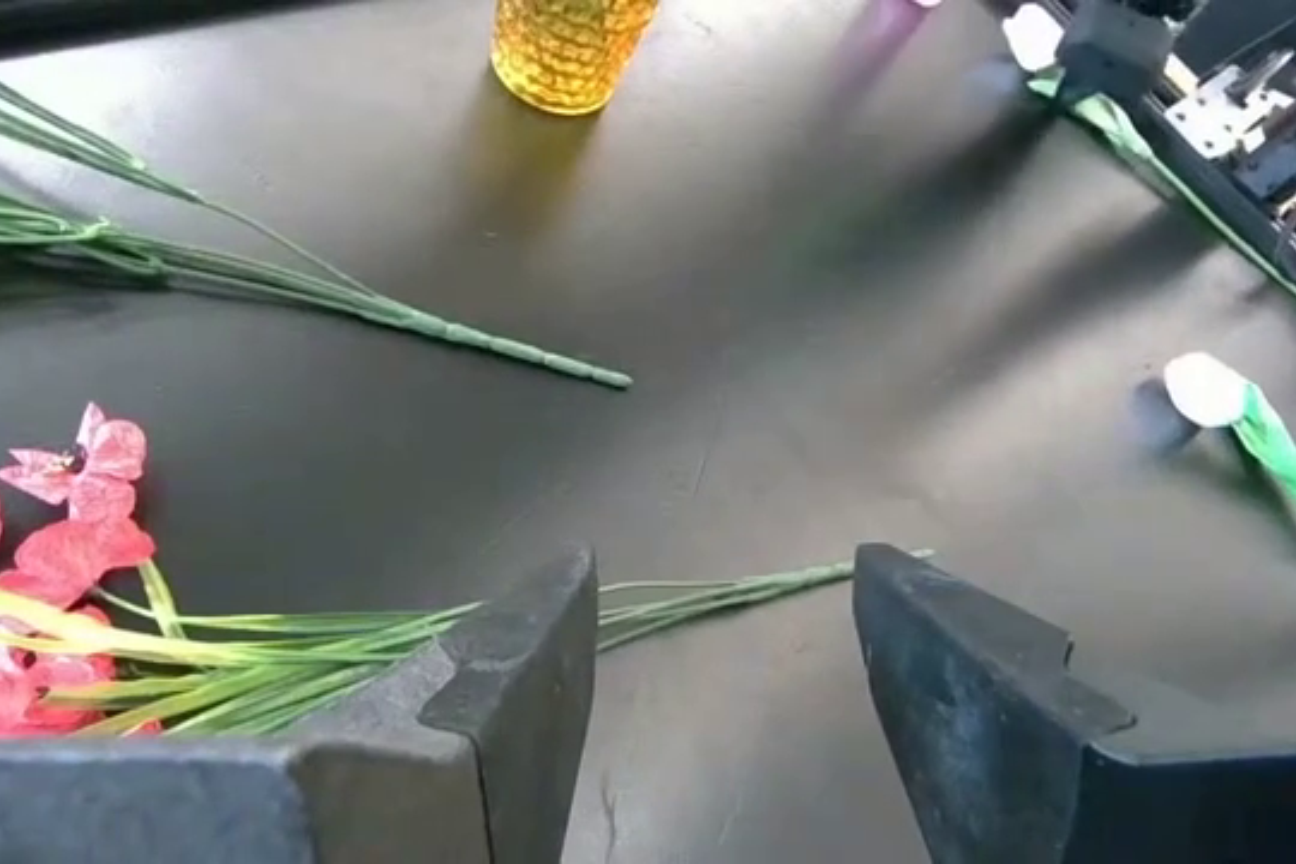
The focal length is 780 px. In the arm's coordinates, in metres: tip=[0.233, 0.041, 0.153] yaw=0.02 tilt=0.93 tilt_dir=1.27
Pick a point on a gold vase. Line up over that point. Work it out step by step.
Gold vase: at (565, 39)
Going straight down, the gripper lands at: (490, 741)
Offset right in the image ≈ -0.008 m (measured in the arm's xy plane; from this camera angle, the point appears right of the landing spot)
Offset up in the image ≈ 0.285 m
Image right, in the arm's axes = (cos(yaw), sin(yaw)) = (cos(0.02), sin(0.02)) = (1.000, 0.020)
Image up, in the arm's axes = (-sin(yaw), cos(yaw)) = (-0.020, 1.000)
Move = offset right * image right + offset up * image up = -0.008 * (1.000, 0.020) + 0.285 * (-0.020, 1.000) = (-0.014, 0.285) m
New position = tip + move = (0.233, 0.041) + (-0.014, 0.285) = (0.219, 0.326) m
Length of the move = sqrt((-0.014)^2 + 0.285^2) = 0.285 m
Lined up to begin with (within 0.02 m)? 0.285 >= 0.02, so no
